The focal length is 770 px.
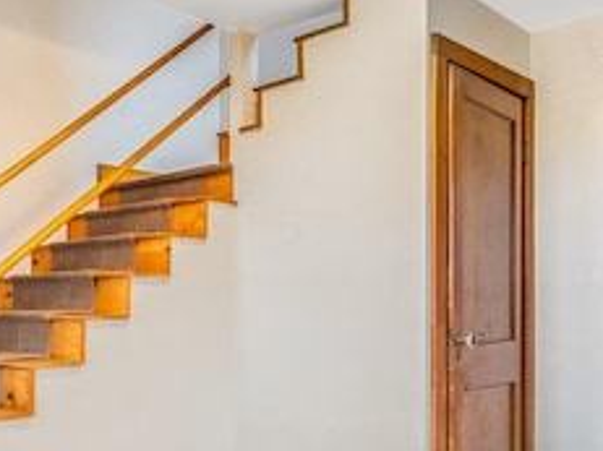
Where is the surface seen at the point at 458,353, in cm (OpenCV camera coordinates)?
(60, 53, 323)

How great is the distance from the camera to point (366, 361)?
3.23m

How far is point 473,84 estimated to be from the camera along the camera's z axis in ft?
11.4

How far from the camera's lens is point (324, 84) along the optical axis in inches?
137

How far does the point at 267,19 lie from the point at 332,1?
336 millimetres

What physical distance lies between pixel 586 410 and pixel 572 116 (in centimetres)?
135

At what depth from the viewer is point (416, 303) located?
10.2 feet

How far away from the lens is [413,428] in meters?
3.07

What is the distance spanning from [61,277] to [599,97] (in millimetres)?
2562

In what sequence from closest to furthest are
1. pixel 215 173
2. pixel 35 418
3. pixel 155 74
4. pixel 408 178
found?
pixel 35 418 < pixel 408 178 < pixel 215 173 < pixel 155 74

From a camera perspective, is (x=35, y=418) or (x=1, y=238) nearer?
(x=35, y=418)

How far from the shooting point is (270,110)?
3649mm

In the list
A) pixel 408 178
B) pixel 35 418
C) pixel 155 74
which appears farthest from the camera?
pixel 155 74

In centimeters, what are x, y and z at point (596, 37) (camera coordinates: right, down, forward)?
(128, -82, 389)

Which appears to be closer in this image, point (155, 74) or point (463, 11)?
point (463, 11)

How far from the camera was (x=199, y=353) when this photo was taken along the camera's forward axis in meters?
3.43

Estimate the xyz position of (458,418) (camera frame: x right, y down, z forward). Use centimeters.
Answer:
(61, 79, 321)

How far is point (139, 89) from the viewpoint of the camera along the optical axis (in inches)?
182

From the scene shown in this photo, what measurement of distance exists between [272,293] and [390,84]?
3.36 ft

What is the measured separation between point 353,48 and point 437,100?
441mm

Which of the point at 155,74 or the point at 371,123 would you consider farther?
the point at 155,74

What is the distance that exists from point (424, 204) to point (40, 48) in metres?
2.22

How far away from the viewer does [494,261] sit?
3.60 metres
